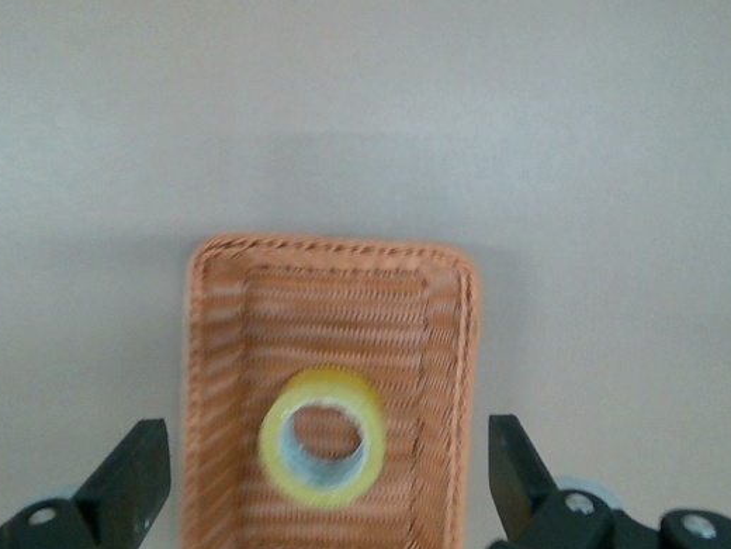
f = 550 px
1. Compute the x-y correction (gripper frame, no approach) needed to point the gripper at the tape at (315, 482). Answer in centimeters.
The gripper should go 3.1 cm to the left and 21.1 cm down.
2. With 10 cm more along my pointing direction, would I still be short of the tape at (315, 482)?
yep
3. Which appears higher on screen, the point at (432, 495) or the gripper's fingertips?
In the picture, the gripper's fingertips appear higher than the point at (432, 495).
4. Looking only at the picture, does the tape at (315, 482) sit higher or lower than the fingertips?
The tape at (315, 482) is lower in the picture.
